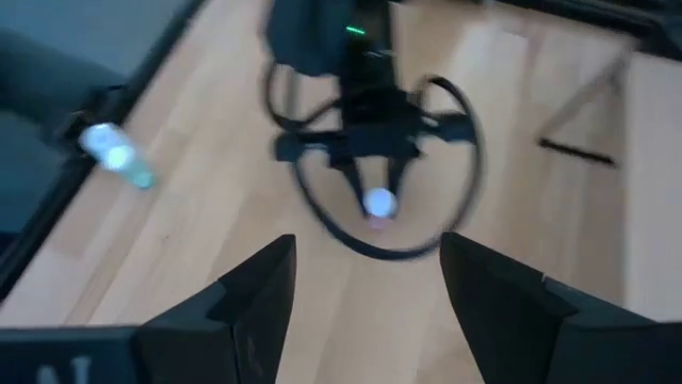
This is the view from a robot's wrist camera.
Q: To reach the white cap at (379, 203) in this image, which way should the small whitish white-capped bottle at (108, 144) go vertically?
A: Down.
Q: To get to the small whitish white-capped bottle, must the white cap at (379, 203) move right or left in the picture?
A: Left.
Q: If the gripper fingers can only open to 12 mm, is the white cap at (379, 203) narrow enough to fit between them?
A: No.
